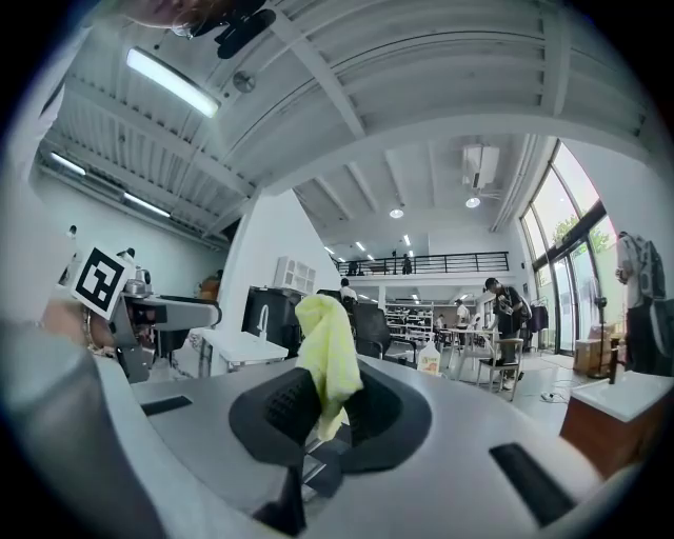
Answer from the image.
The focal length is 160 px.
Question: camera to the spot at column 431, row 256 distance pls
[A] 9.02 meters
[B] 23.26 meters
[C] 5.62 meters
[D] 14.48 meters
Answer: [C] 5.62 meters

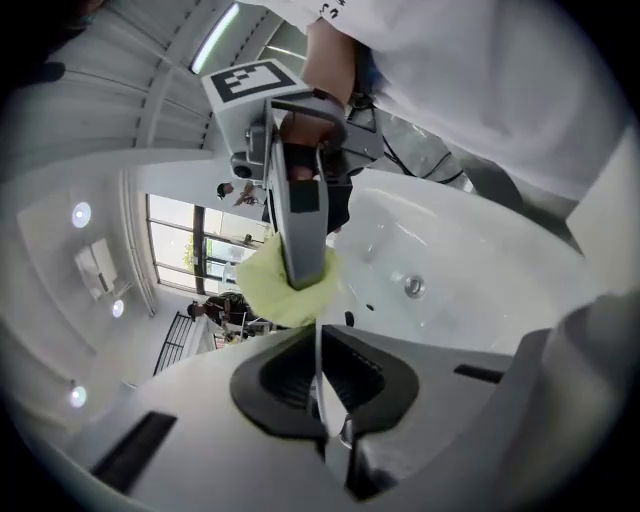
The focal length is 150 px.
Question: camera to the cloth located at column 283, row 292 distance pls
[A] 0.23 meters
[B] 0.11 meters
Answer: [B] 0.11 meters

